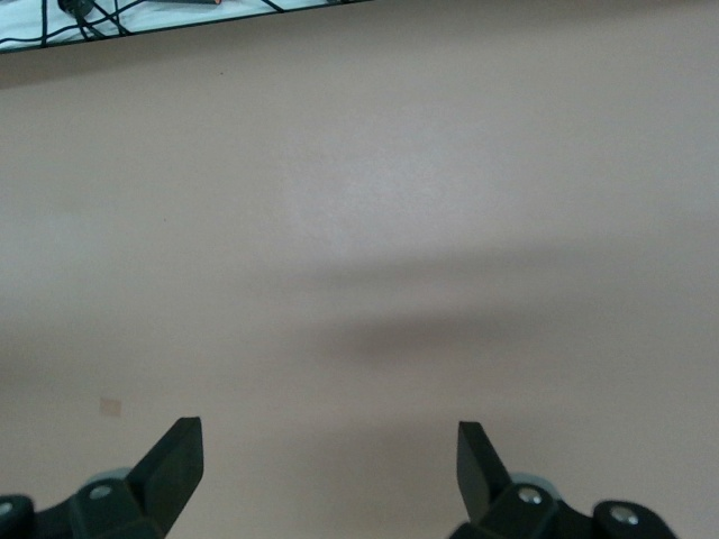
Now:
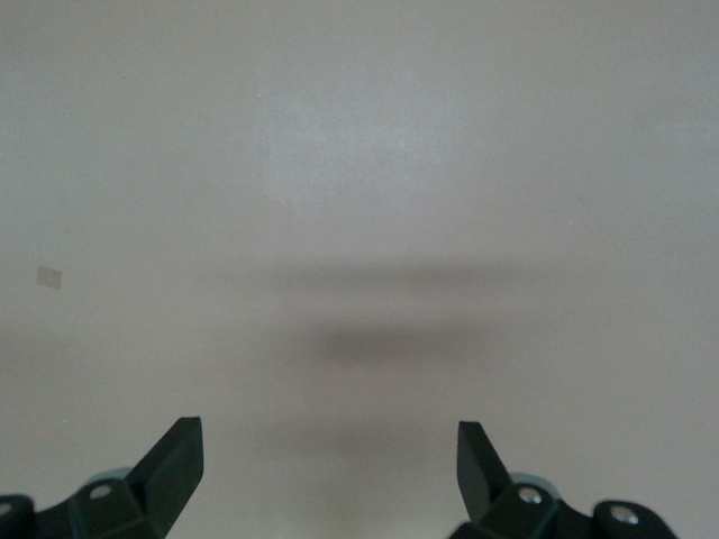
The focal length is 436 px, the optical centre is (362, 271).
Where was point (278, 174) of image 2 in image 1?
[315, 295]
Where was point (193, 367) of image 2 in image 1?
[251, 485]
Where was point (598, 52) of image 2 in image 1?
[621, 144]
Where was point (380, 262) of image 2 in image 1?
[424, 370]
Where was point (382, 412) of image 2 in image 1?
[442, 519]
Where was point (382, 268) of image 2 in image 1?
[427, 376]
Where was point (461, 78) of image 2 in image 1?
[485, 185]
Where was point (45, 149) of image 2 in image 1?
[100, 293]
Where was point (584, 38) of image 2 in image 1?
[606, 133]
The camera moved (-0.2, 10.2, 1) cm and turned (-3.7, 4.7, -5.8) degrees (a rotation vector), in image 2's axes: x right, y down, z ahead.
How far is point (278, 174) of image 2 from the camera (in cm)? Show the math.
Same point in image 1: (315, 295)
Lens distortion: small
With the camera's turn undone = (315, 295) rotated by (3.7, -4.7, 5.8) degrees = (278, 260)
Disparity in y = 260 - 174 = 86 px
Pixels from centre = 260 - 271 = -11 px
Depth = (focal length * move down - pixels from centre * move ahead) / disparity = (436 * 10.2 - (-11) * 1) / 86 = (4447.2 - (-11)) / 86 = 4458.2 / 86 = 51.8 cm
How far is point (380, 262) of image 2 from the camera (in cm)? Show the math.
Same point in image 1: (424, 370)
Lens distortion: small
With the camera's turn undone = (424, 370) rotated by (3.7, -4.7, 5.8) degrees = (379, 344)
Disparity in y = 344 - 262 = 82 px
Pixels from centre = 344 - 271 = 73 px
Depth = (focal length * move down - pixels from centre * move ahead) / disparity = (436 * 10.2 - 73 * 1) / 82 = (4447.2 - 73) / 82 = 4374.2 / 82 = 53.3 cm
